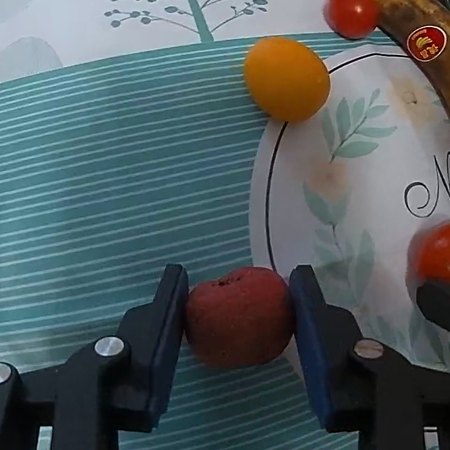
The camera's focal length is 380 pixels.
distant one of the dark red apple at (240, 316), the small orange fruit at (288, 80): the small orange fruit
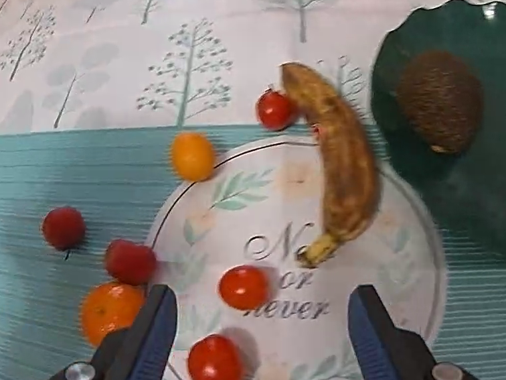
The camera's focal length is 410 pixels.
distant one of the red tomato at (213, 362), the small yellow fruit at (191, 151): the small yellow fruit
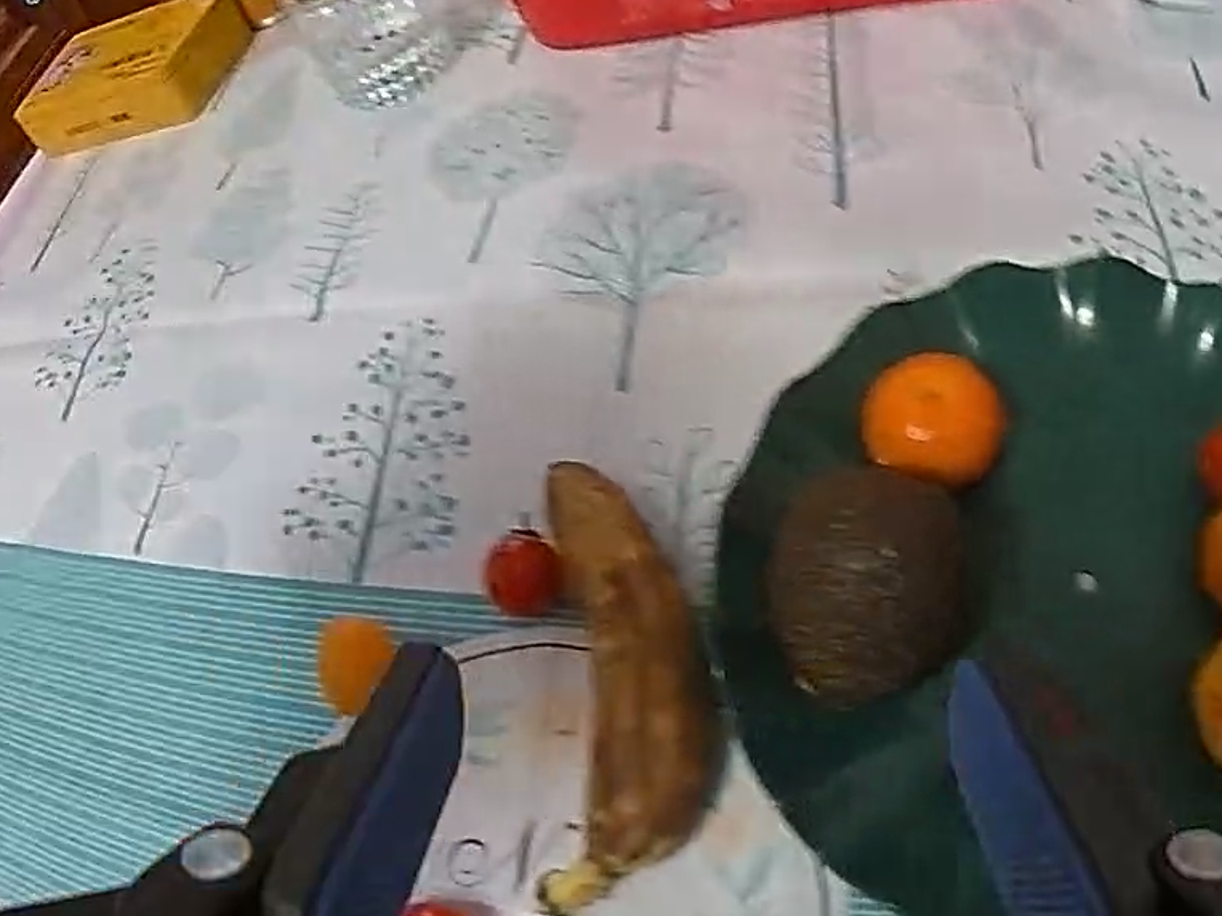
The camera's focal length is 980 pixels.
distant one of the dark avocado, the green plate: the green plate
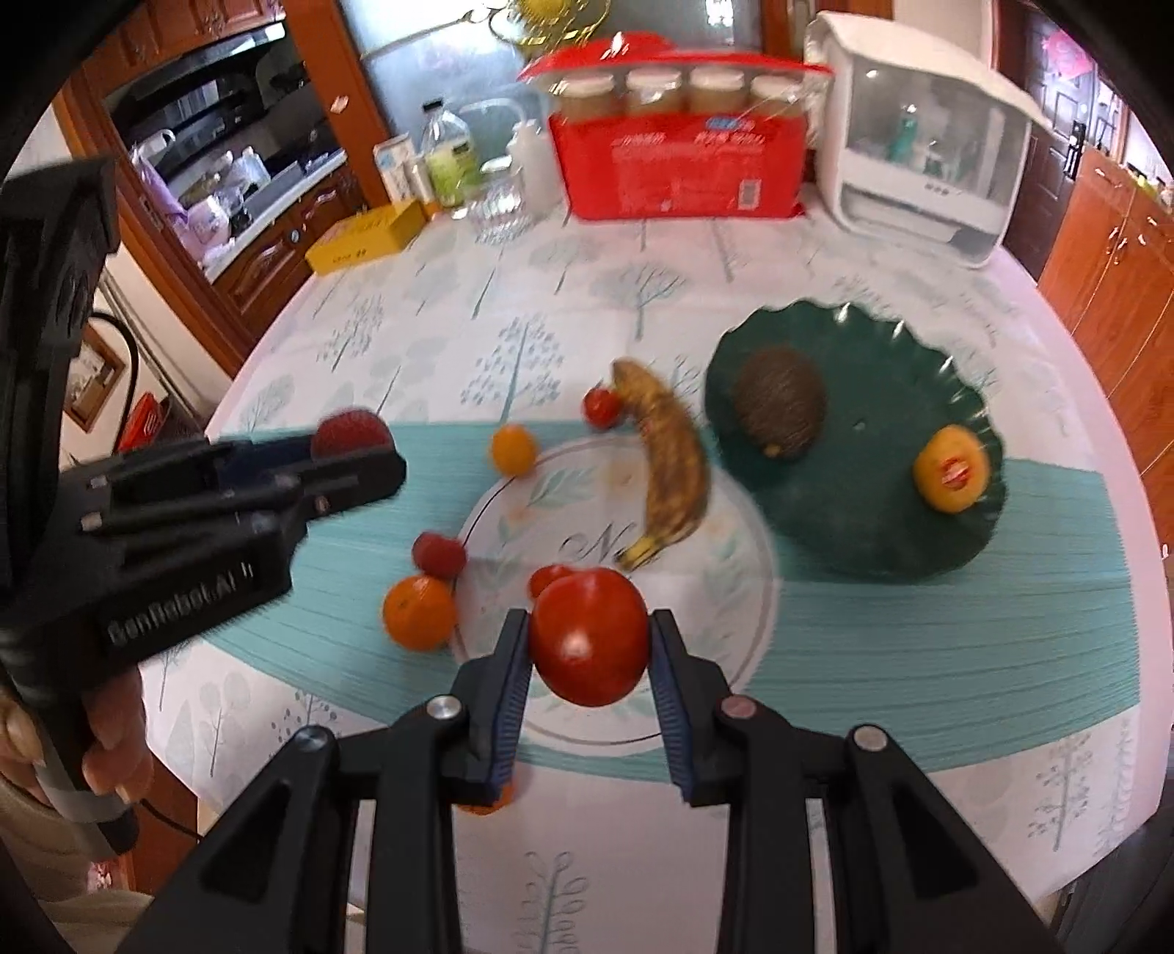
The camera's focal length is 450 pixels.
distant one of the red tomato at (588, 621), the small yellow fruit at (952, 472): the small yellow fruit
